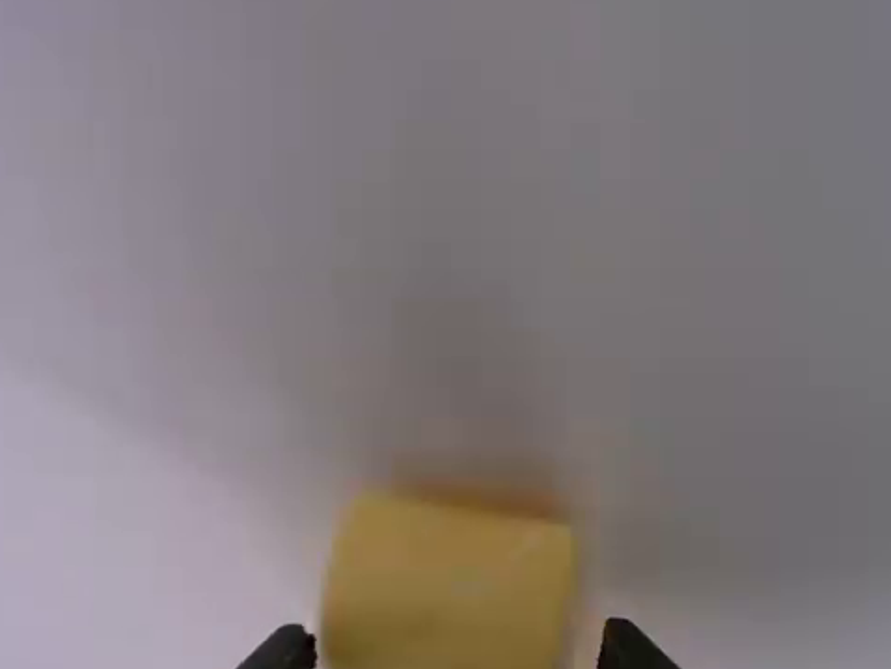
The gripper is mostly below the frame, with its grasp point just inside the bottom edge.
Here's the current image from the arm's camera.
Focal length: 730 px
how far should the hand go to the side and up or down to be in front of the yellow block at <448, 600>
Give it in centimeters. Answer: Needs 0.1 cm left and 0.7 cm up to point at the yellow block at <448, 600>.
